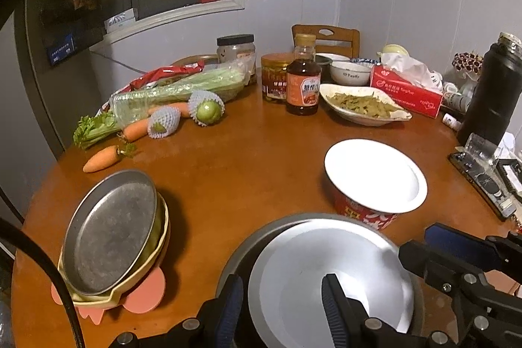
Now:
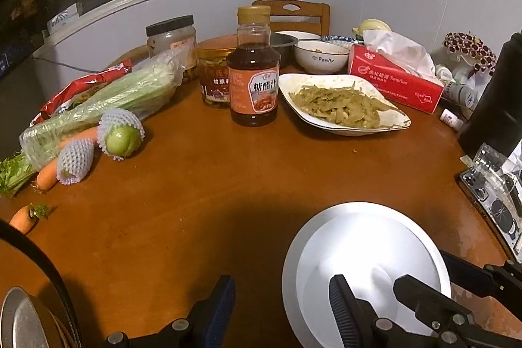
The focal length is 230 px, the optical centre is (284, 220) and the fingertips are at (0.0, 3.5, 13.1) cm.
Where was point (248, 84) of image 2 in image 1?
[300, 85]
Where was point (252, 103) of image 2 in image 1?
[302, 98]
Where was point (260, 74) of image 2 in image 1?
[309, 79]
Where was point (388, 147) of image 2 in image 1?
[397, 134]
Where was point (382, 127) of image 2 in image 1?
[390, 119]
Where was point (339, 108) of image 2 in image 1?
[361, 107]
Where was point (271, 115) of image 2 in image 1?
[314, 109]
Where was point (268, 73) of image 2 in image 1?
[314, 79]
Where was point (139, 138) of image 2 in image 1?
[220, 113]
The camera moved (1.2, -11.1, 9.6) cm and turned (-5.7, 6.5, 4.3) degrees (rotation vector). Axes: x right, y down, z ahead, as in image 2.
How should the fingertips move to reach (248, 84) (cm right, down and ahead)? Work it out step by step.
In image 1: (300, 85)
Lens distortion: too large to triangulate
Depth: about 21.7 cm
Right of the camera: about -3.9 cm
Down from the camera: about -14.9 cm
From the fingertips = (right, down, depth) - fingertips = (-3.9, -14.9, 21.7) - (0.0, 3.5, 13.1) = (-3.9, -18.4, 8.6) cm
Between the fingers? no
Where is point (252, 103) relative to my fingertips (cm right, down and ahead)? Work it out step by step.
In image 1: (302, 98)
Lens distortion: too large to triangulate
Depth: about 23.8 cm
Right of the camera: about -3.6 cm
Down from the camera: about -13.6 cm
From the fingertips = (right, down, depth) - fingertips = (-3.6, -13.6, 23.8) - (0.0, 3.5, 13.1) = (-3.6, -17.1, 10.7) cm
Between the fingers? no
